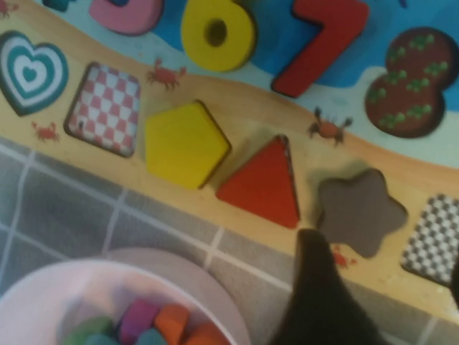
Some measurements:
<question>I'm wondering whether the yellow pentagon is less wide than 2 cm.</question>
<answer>No</answer>
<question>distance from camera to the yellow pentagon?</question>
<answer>From where the picture was taken, the yellow pentagon is about 18.6 cm away.</answer>
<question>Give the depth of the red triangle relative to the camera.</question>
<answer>From the viewpoint of this photo, the red triangle is 18.3 cm away.</answer>
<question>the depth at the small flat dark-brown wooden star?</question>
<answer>The camera is separated from the small flat dark-brown wooden star by 17.5 cm.</answer>
